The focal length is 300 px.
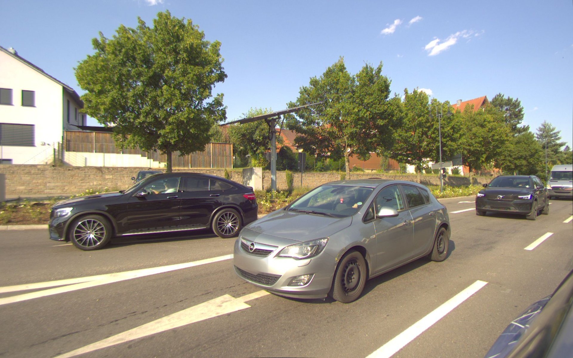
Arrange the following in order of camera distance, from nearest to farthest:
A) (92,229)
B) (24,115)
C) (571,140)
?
(92,229)
(24,115)
(571,140)

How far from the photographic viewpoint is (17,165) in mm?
21447

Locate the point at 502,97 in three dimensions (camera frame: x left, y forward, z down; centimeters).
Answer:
(-3945, 5320, -1358)

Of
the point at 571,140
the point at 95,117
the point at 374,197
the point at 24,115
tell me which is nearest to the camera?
the point at 374,197

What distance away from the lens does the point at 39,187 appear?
2181 cm

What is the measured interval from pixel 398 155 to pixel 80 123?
34605 mm

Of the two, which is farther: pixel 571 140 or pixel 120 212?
pixel 571 140

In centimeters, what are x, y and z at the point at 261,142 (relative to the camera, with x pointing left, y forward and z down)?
(206, 2903, -312)

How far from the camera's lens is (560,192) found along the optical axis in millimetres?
20968

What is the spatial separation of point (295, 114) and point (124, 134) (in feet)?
31.3

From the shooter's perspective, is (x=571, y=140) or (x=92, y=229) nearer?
(x=92, y=229)

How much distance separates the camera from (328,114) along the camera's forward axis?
17.1 meters

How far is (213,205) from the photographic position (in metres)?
7.16

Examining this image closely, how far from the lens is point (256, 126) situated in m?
28.4

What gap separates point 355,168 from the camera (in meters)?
37.7

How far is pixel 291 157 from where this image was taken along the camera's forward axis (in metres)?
31.7

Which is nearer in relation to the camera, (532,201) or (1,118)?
(532,201)

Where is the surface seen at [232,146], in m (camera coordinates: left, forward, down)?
(5.16, 30.18, -2.85)

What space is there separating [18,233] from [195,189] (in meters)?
4.78

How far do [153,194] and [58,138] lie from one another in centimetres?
2639

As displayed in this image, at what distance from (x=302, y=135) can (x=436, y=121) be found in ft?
38.5

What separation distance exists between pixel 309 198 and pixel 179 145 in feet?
33.4

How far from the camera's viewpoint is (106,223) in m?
6.23
